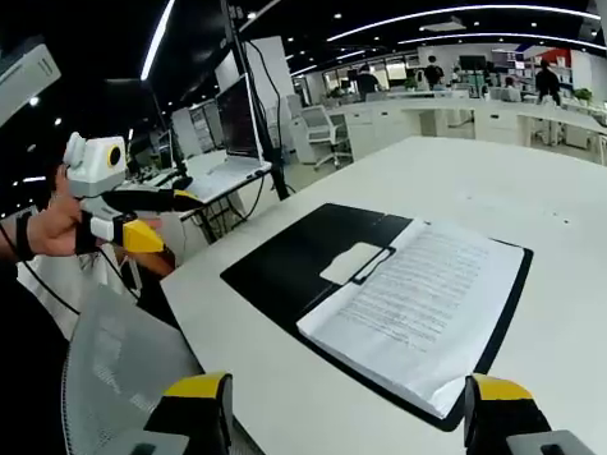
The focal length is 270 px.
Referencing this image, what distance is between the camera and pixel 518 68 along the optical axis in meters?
2.967

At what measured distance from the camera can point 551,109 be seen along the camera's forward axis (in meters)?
1.698

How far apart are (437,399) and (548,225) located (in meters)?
0.408

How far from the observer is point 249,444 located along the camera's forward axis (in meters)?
0.214

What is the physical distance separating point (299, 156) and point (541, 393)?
13.064 ft

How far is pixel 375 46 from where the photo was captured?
500.5cm

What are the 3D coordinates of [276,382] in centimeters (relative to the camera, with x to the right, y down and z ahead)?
(-3.6, 17.6, 27.4)

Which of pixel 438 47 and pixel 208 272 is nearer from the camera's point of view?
pixel 208 272

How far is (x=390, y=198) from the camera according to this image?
23.95 inches

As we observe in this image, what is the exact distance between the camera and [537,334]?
0.202 metres

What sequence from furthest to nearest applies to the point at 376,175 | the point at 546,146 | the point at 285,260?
the point at 546,146 → the point at 376,175 → the point at 285,260

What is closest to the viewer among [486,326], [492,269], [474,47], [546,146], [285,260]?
[486,326]

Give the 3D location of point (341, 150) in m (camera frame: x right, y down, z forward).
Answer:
(0.487, -1.044, 3.503)

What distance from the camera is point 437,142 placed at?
0.981 meters

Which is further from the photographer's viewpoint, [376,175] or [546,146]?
[546,146]

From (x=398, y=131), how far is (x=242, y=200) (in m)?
1.651

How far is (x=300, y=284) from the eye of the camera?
0.425 metres

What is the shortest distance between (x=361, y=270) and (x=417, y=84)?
5.710 metres

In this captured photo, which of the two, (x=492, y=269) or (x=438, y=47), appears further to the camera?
(x=438, y=47)

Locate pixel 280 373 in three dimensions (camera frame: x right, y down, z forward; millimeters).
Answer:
(-32, 170, 284)

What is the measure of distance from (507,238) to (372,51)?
20.701 ft

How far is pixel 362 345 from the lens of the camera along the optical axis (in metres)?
0.273

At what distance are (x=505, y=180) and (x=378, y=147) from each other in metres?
2.367
